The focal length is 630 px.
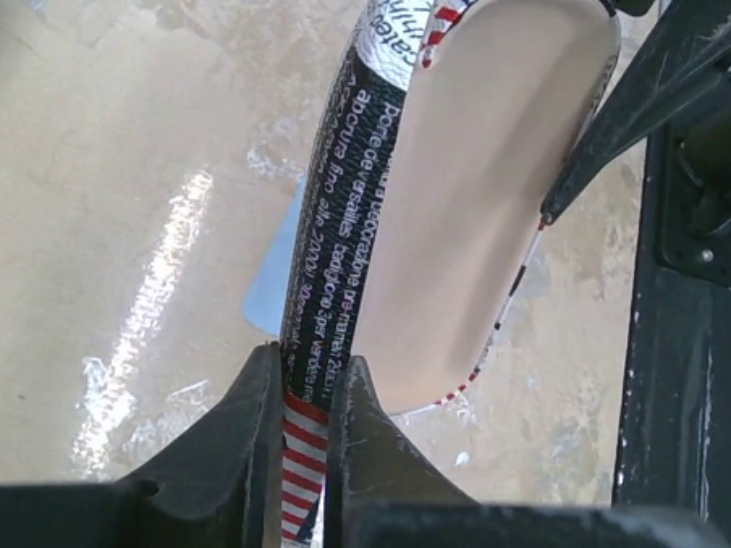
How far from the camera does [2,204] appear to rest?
0.35 m

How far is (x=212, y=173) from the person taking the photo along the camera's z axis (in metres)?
0.39

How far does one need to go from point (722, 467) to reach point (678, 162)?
229 mm

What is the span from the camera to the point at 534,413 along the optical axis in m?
0.41

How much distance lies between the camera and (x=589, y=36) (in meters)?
0.15

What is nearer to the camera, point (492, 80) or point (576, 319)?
point (492, 80)

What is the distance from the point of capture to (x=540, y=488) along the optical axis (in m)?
0.40

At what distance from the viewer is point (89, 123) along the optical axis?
14.91 inches

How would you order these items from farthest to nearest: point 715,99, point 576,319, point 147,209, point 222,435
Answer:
point 715,99 > point 576,319 > point 147,209 > point 222,435

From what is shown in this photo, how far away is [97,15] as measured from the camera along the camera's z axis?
0.40m

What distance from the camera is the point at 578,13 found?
0.497 ft

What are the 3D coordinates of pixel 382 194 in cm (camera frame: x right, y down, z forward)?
(0.3, -1.4, 11.1)

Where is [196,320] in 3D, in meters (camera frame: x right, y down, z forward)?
(-0.099, 0.027, 0.366)

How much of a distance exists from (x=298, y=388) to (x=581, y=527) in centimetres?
10.1

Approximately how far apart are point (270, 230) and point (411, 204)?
0.23 meters

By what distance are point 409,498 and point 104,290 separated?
0.32 meters

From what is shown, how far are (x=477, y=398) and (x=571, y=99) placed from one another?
0.883 ft

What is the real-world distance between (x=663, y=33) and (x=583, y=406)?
1.036 feet

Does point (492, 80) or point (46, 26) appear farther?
point (46, 26)

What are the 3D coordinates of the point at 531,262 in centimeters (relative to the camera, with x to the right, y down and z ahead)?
(11.6, -0.8, 44.4)

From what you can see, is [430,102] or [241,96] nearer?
[430,102]

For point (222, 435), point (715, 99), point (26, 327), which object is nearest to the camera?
point (222, 435)

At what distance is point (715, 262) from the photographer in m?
0.48
